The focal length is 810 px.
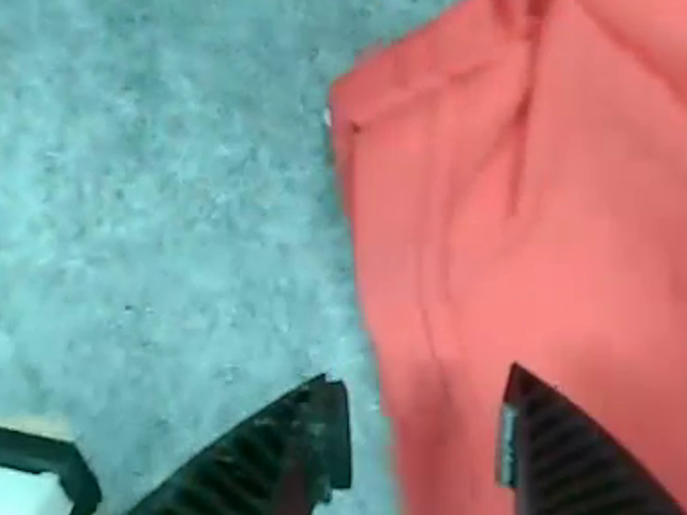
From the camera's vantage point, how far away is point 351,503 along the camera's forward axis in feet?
0.572

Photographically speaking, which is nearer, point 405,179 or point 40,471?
point 405,179

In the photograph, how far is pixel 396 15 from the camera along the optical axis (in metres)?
0.133

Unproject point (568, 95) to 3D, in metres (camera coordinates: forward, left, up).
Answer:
(0.136, -0.038, 0.027)

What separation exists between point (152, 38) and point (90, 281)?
48 mm

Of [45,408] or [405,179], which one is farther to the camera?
[45,408]

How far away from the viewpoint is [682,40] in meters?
0.128

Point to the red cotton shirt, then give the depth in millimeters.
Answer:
[678, 195], 142 millimeters

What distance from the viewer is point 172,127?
0.144 metres

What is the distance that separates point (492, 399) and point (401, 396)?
0.73 inches

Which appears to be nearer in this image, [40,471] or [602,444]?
[602,444]

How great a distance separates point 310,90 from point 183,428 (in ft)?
0.247

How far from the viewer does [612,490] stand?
0.326ft

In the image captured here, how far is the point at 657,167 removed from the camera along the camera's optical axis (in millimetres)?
140

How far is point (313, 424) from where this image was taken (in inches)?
4.77

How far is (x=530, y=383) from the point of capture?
12.6 centimetres

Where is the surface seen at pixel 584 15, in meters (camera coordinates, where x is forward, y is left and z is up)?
(0.130, -0.038, 0.039)

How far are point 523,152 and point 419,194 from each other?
20mm
